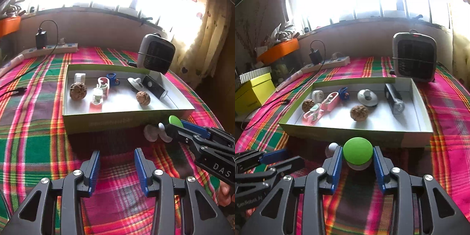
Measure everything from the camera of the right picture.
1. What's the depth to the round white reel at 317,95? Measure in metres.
Looks like 0.239 metres.
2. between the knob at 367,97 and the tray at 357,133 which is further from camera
The knob sits farther back.
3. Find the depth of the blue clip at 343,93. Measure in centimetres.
It's about 23.0 centimetres away.
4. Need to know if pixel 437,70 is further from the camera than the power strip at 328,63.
nope
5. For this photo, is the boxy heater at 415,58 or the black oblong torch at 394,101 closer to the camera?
It looks like the black oblong torch is nearer.
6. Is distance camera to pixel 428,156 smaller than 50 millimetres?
nope
